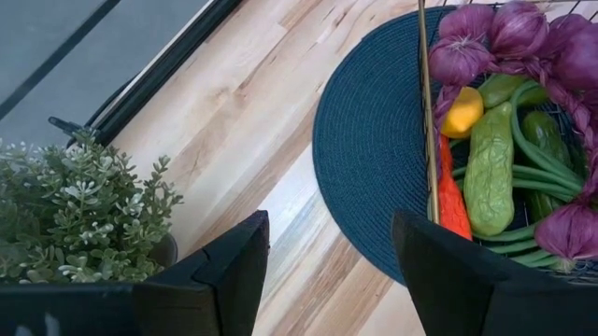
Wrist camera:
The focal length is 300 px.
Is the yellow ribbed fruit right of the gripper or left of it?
right
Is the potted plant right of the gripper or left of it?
left
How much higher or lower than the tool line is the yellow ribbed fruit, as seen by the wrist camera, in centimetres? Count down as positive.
-0.7
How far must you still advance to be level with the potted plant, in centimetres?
8.8
